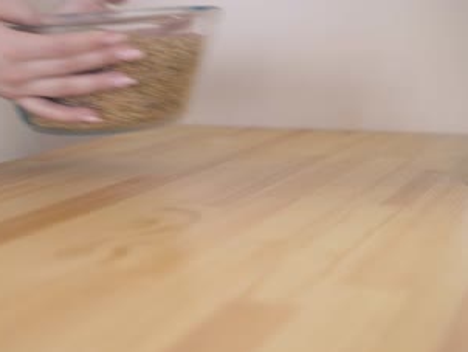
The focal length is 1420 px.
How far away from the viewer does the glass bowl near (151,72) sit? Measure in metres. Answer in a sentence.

The camera is separated from the glass bowl near (151,72) by 1.15 metres.

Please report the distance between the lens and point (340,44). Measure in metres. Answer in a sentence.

Point (340,44) appears at a camera distance of 1.51 metres.

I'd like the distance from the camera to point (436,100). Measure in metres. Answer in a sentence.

The z-distance from the camera to point (436,100) is 1.48 metres.

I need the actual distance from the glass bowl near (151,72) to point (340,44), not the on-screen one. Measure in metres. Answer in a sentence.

In the real scene, the glass bowl near (151,72) and point (340,44) are separated by 0.43 metres, point to point.

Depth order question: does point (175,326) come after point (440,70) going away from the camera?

no

